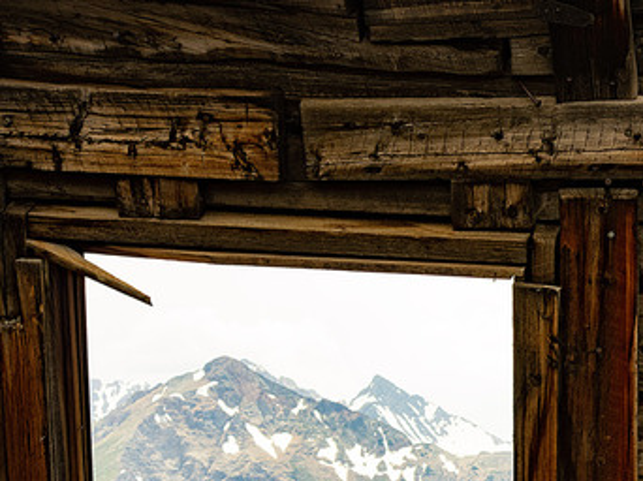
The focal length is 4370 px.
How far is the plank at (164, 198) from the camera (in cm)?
846.9
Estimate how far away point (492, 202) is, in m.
8.417
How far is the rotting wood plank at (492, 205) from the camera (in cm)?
844.4
